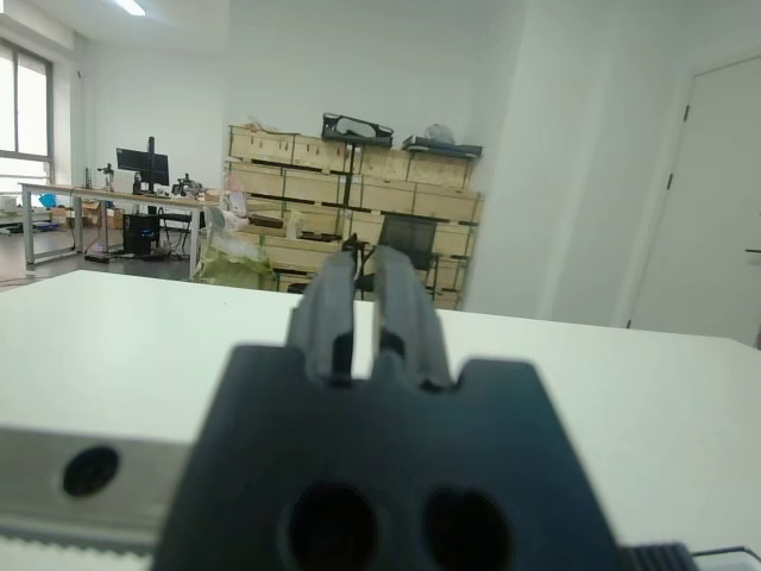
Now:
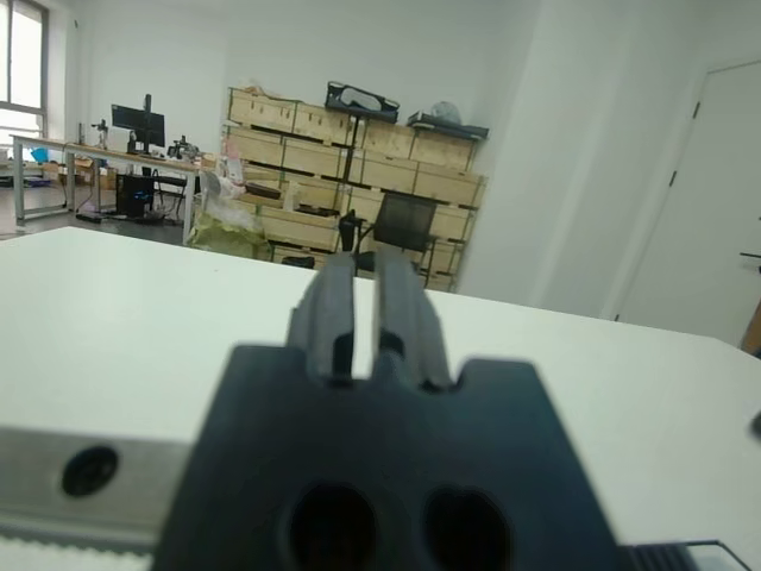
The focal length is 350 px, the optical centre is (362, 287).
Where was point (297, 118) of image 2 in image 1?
[296, 150]
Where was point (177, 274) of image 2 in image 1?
[186, 309]
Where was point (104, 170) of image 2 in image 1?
[110, 211]
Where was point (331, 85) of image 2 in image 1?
[326, 116]
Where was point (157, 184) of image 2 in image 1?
[163, 222]
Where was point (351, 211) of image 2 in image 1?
[353, 234]
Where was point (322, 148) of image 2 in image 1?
[321, 176]
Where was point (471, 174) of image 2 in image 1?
[468, 191]
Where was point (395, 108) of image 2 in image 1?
[389, 134]
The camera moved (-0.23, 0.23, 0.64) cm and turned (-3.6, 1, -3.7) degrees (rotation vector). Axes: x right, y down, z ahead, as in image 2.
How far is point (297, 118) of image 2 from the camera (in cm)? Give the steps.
Same point in image 1: (296, 150)
Lens distortion: small
Without the rotation = (296, 150) rotated by (3.6, -1, 3.7) degrees = (298, 119)
Disparity in x = 298 − 297 = 1 px, too small to triangulate
Estimated depth ≈ 275.9 cm
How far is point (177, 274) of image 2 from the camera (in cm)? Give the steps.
Same point in image 1: (186, 309)
Lens distortion: small
Without the rotation = (186, 309) rotated by (3.6, -1, 3.7) degrees = (178, 275)
Disparity in x = 178 − 177 = 1 px, too small to triangulate
Estimated depth ≈ 52.6 cm
